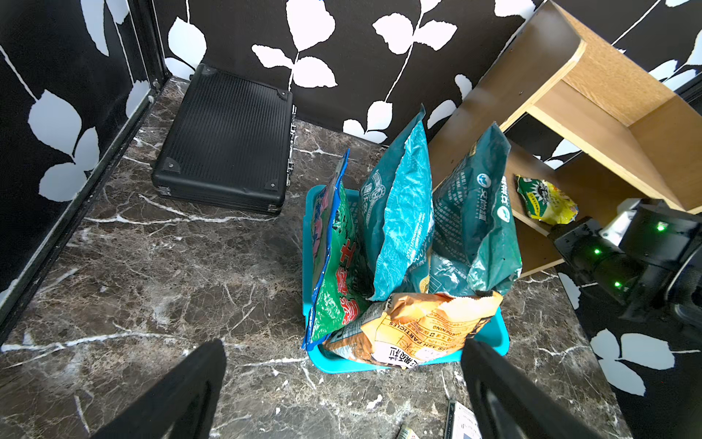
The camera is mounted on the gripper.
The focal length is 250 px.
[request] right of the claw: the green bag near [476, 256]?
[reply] yes
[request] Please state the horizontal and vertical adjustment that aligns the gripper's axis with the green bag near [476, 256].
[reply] 13.6 cm right, 6.5 cm down
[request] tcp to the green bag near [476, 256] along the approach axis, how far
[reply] about 14.5 cm
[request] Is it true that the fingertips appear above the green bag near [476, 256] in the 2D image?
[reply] no
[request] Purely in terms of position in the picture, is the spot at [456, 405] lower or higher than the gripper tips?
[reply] lower
